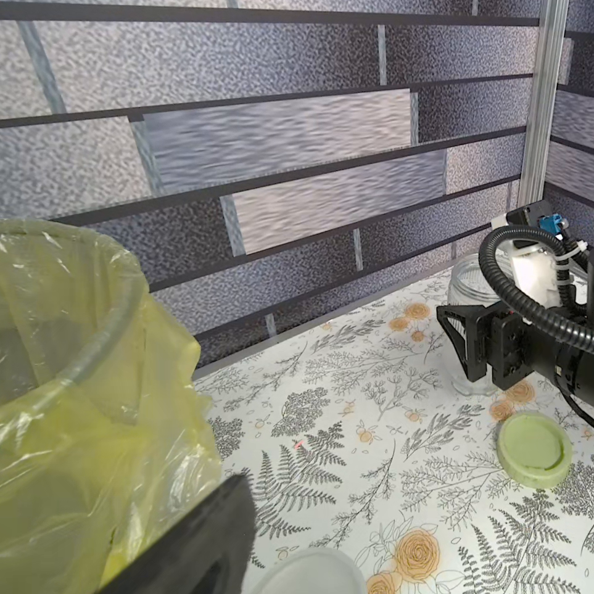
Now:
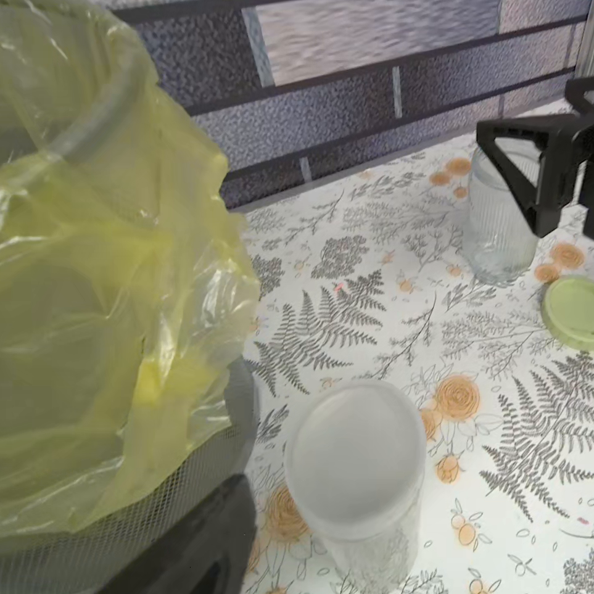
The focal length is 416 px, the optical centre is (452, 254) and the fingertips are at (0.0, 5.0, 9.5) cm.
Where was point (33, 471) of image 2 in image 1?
out of view
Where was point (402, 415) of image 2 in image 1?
[350, 589]
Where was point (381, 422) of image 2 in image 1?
[329, 592]
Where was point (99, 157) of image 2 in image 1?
[99, 373]
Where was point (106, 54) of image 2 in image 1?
[106, 273]
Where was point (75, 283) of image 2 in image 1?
[66, 485]
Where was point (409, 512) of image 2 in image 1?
out of view
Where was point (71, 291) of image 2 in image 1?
[61, 493]
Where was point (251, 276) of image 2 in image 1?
[214, 453]
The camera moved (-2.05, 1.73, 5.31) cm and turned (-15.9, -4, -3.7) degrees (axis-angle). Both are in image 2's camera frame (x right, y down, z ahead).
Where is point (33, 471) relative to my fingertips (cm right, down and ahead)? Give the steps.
Match in image 1: out of view, so can't triangulate
Depth by eye: about 14.8 cm
Right of the camera: about -15.0 cm
Down from the camera: about 7.3 cm
From the fingertips = (right, down, depth) - fingertips = (-15.0, 7.3, 14.8) - (0.0, 5.0, 9.5) = (-15.0, 2.3, 5.3) cm
Between the fingers? no
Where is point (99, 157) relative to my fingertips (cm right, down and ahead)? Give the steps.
Match in image 1: (99, 373)
Lens distortion: small, but non-square pixels can throw off triangulation
Depth by eye: about 14.3 cm
Right of the camera: about -12.2 cm
Down from the camera: about -3.1 cm
From the fingertips = (right, down, depth) - fingertips = (-12.2, -3.1, 14.3) - (0.0, 5.0, 9.5) = (-12.2, -8.1, 4.8) cm
Between the fingers? no
